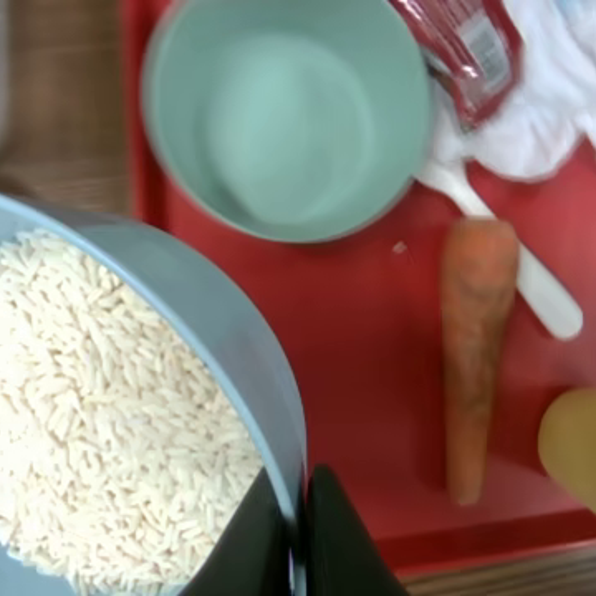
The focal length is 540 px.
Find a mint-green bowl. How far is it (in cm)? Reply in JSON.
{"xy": [288, 88], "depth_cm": 26.6}
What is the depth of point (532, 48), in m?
0.267
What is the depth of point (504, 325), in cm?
26.4
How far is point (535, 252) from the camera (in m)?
0.294
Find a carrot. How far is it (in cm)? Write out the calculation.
Pixel: (479, 262)
Edge pixels: (458, 502), (484, 220)
Span in pixels = √((484 - 458)² + (502 - 220)²) = 283 px
Actual span ≈ 14.3 cm
Depth = focal length · actual span / span in pixels = 540 · 14.3 / 283 = 27.3 cm
